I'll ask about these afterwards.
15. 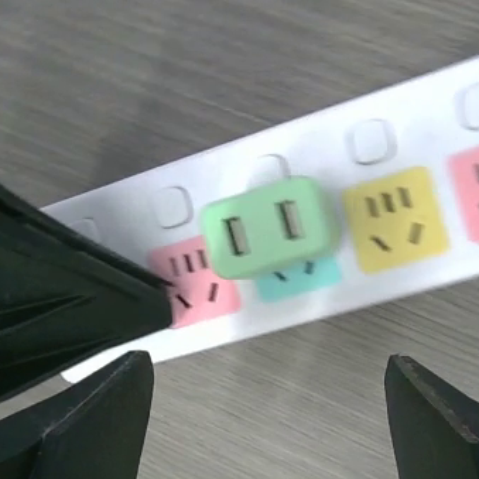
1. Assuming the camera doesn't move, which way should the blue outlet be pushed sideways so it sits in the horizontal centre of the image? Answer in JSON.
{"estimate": "left"}
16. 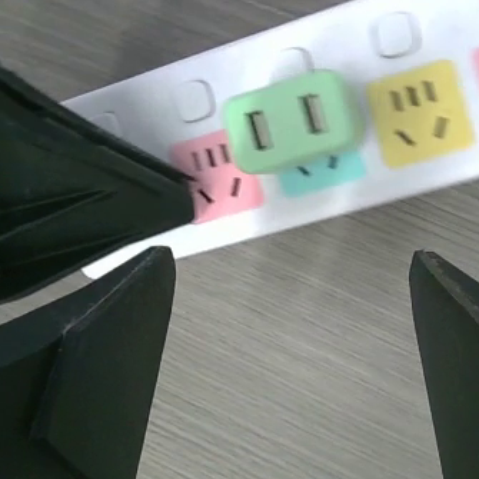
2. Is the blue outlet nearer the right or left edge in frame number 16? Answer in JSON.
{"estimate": "right"}
